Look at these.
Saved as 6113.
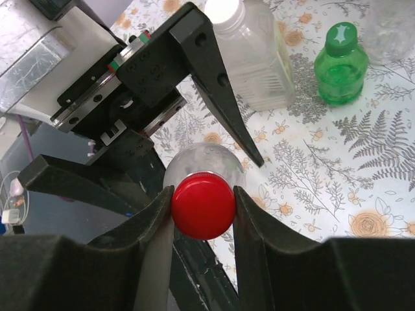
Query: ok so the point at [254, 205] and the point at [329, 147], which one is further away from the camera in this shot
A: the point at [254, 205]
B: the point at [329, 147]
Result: B
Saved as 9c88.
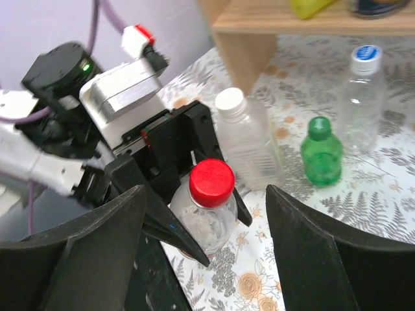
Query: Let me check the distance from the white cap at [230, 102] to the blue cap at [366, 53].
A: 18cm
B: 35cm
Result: A
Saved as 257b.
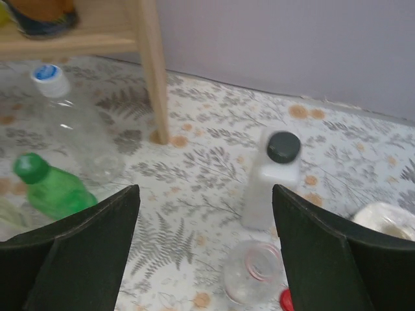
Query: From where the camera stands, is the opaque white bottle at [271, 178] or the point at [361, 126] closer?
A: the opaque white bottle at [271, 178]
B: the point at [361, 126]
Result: A
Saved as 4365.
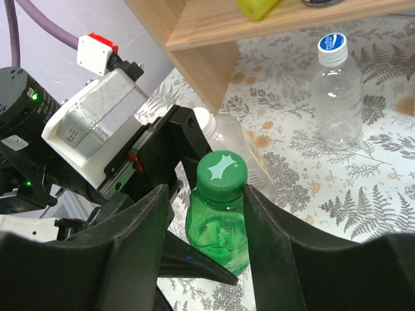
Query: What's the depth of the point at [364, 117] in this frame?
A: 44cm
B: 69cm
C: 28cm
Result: A
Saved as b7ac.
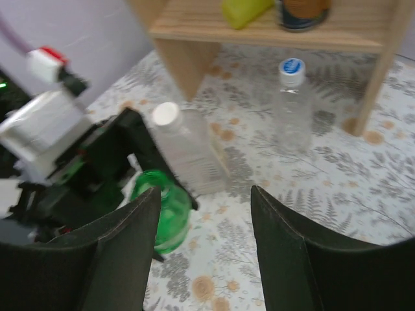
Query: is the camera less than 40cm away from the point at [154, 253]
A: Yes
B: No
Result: A
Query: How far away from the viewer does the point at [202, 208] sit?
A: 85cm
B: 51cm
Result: B
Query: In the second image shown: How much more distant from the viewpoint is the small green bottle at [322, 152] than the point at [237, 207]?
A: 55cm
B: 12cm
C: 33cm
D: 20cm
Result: B
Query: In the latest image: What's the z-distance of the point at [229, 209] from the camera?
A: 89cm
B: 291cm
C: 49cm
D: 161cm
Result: C
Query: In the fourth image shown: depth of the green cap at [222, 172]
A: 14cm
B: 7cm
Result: A
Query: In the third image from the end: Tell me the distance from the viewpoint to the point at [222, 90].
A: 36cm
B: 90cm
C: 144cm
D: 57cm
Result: D
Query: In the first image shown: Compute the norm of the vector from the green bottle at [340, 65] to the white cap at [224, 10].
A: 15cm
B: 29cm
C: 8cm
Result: A
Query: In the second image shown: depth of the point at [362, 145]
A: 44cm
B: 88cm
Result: A
